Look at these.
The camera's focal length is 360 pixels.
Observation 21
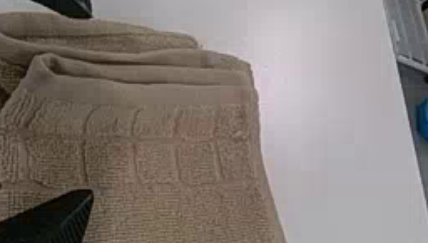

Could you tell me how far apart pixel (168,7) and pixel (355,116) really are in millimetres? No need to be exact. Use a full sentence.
The distance separating pixel (168,7) and pixel (355,116) is roughly 235 millimeters.

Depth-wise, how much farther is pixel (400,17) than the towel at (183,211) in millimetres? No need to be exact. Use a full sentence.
Subtracting the depth of the towel at (183,211) from that of pixel (400,17) gives 1775 millimeters.

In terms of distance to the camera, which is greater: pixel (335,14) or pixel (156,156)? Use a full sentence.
Of pixel (335,14) and pixel (156,156), the camera is farther from pixel (335,14).

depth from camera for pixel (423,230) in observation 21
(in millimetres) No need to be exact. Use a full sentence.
In camera coordinates, pixel (423,230) in observation 21 has a depth of 389 millimeters.

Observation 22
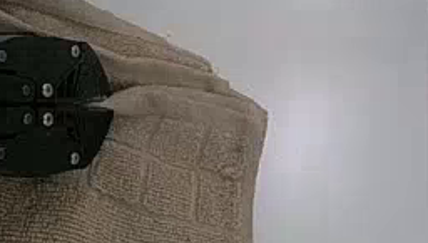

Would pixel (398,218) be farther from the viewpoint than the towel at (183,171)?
Yes

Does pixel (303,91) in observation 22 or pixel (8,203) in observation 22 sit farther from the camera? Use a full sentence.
Comparing pixel (8,203) in observation 22 and pixel (303,91) in observation 22, the more distant object is pixel (303,91) in observation 22.

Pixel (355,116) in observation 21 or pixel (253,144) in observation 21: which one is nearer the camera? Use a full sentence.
Between pixel (253,144) in observation 21 and pixel (355,116) in observation 21, the nearer to the camera turns out to be pixel (253,144) in observation 21.

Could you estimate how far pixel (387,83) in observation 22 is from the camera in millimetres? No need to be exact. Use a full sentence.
From the lens, pixel (387,83) in observation 22 is about 418 millimeters away.

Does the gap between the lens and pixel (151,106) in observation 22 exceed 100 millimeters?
Yes

